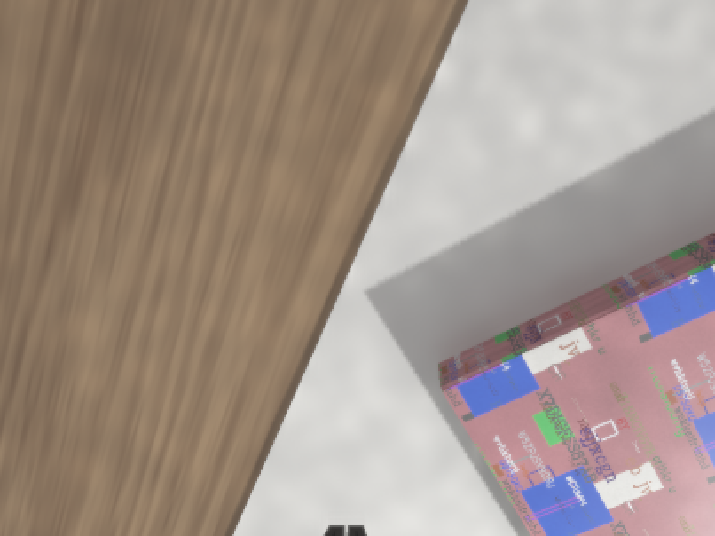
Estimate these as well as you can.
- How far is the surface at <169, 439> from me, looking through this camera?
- about 0.217 meters
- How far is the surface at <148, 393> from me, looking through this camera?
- about 0.211 meters
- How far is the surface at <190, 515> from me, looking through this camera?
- about 0.229 meters
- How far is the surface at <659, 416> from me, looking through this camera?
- about 0.183 meters
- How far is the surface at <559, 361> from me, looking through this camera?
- about 0.179 meters
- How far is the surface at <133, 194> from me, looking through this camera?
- about 0.187 meters
